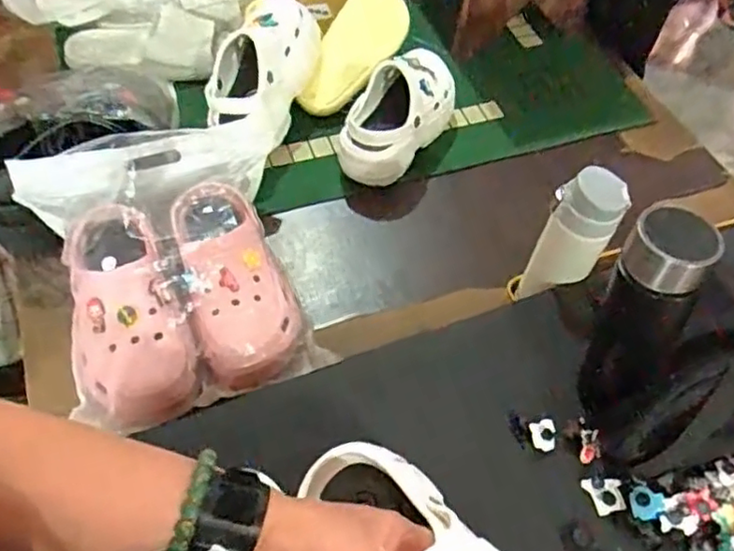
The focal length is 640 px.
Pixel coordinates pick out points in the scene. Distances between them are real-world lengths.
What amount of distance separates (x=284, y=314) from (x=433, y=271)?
0.208 meters

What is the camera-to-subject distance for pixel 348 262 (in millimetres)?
817

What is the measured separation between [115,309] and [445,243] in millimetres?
394

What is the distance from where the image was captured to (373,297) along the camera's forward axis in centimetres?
79.1

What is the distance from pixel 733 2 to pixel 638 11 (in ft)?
4.102

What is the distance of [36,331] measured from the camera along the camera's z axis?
78.6 centimetres

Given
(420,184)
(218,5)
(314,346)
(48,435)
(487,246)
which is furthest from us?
(218,5)

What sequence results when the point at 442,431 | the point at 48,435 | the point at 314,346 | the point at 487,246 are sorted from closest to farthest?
the point at 48,435 → the point at 442,431 → the point at 314,346 → the point at 487,246

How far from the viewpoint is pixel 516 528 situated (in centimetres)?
54.6

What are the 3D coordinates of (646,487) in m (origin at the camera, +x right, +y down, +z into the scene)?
(0.235, 0.178, 0.528)

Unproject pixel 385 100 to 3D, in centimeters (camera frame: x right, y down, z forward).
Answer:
(2.6, -24.5, 89.7)

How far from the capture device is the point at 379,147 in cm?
84.1

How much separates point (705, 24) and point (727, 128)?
64.1cm

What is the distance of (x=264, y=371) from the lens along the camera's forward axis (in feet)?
2.205

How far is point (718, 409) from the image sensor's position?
0.517 m

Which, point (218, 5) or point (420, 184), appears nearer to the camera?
point (420, 184)

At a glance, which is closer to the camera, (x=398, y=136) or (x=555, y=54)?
(x=398, y=136)

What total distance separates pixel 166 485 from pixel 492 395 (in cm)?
32.4

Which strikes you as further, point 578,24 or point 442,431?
point 578,24

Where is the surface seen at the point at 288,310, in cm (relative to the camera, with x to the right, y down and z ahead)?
(-8.4, 3.8, 69.8)

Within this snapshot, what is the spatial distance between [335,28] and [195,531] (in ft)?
2.657

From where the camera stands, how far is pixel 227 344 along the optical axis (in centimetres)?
65.3

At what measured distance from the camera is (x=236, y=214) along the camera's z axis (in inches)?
28.67
